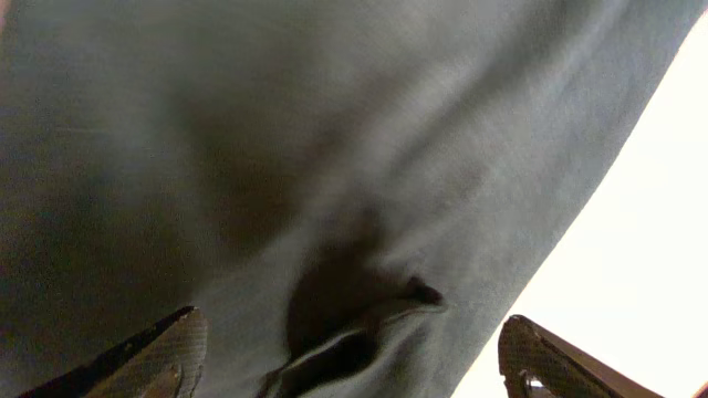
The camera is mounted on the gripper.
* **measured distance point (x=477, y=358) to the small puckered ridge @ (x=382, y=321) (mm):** 75
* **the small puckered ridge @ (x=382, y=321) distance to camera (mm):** 158
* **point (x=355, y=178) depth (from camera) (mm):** 131
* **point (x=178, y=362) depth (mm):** 82
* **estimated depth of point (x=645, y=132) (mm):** 153
